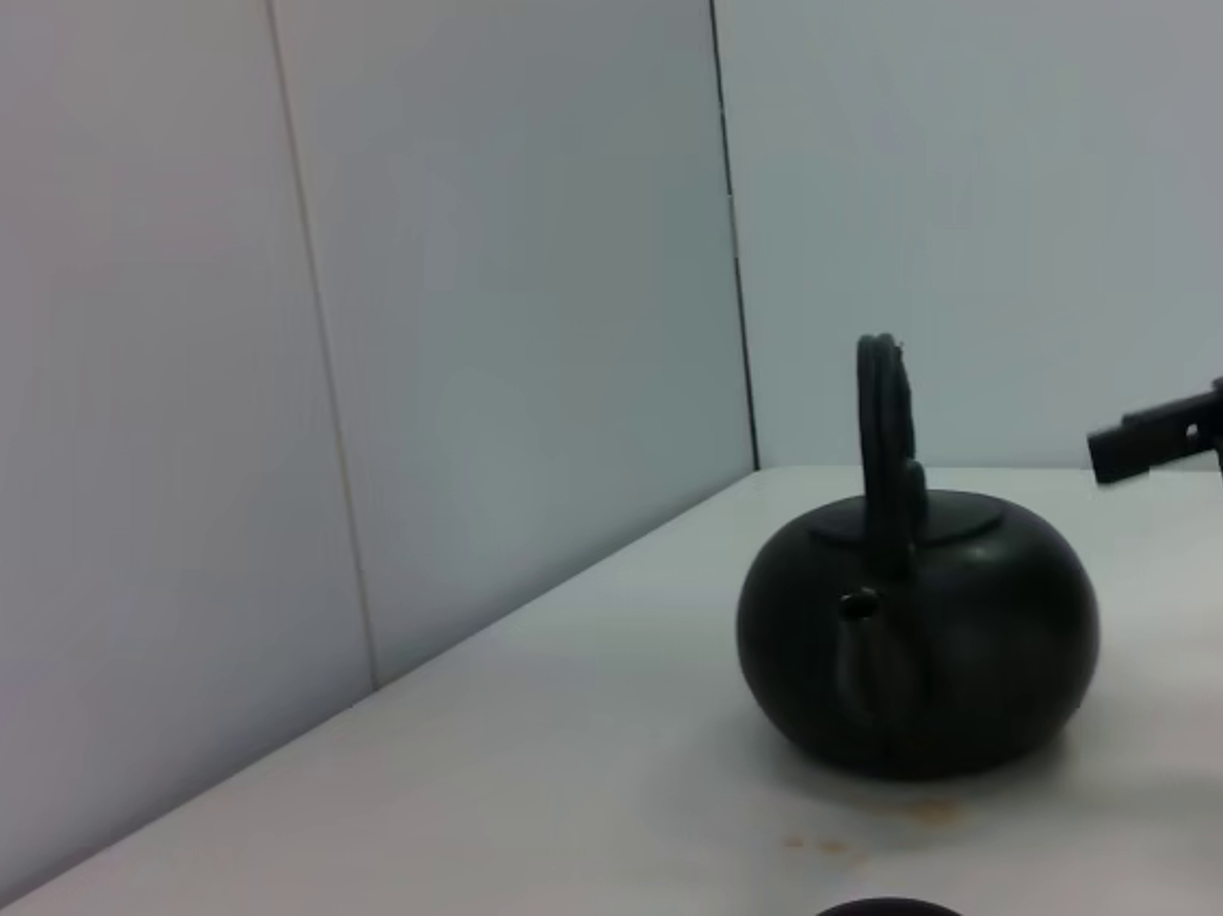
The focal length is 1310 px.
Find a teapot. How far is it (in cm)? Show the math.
Position in the image: (921, 633)
Endpoints: (761, 707), (1002, 500)
Size in the image = √((1002 − 761)² + (707 − 500)²) = 318 px
True size ≈ 11.7 cm
Depth = focal length × true size / size in the image = 1310 × 11.7 / 318 = 48.2 cm
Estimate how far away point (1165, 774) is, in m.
0.459
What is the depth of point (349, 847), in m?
0.483
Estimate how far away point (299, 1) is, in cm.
60.6
